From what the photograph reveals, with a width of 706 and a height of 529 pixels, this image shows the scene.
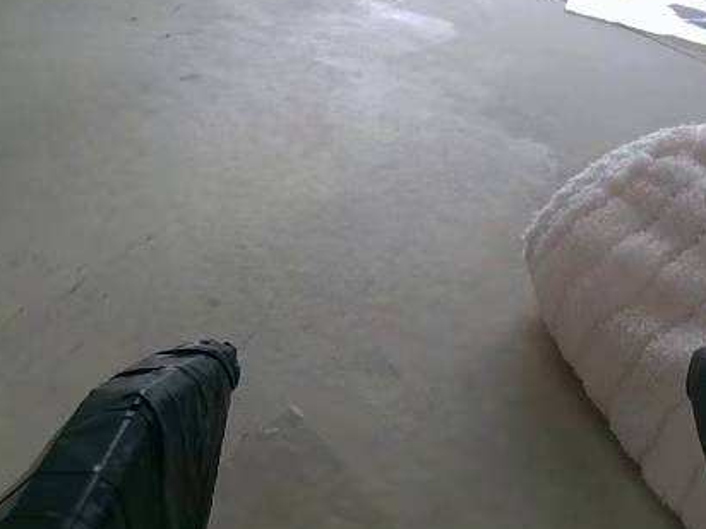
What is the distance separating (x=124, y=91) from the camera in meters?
0.224

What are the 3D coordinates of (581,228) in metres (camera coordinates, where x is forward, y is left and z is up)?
(0.149, -0.051, 0.008)

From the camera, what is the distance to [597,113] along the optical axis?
260mm

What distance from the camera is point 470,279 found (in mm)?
176

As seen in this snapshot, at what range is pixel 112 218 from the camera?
0.582 ft

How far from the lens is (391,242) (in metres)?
0.185

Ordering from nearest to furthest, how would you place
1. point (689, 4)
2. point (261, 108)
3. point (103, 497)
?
point (103, 497)
point (261, 108)
point (689, 4)

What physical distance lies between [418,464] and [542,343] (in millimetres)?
47

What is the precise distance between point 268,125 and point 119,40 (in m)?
0.073

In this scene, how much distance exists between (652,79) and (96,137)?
22.6cm

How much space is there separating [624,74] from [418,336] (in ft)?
0.630

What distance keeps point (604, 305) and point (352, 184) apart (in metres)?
0.088

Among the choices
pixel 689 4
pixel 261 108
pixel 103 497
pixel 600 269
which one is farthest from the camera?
pixel 689 4

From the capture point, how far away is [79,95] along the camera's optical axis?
219 millimetres

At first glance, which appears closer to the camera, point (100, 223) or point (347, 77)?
point (100, 223)

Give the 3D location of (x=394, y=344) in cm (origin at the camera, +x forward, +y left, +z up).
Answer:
(15.7, -1.0, -1.9)

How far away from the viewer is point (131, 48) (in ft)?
0.810

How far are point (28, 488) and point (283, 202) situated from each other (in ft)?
0.449

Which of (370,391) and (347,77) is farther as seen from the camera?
(347,77)

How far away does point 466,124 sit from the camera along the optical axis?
0.240 m

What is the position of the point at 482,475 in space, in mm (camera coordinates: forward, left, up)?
(133, -26, -43)

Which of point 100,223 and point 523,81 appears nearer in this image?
point 100,223

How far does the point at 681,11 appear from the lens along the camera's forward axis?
34.9 centimetres
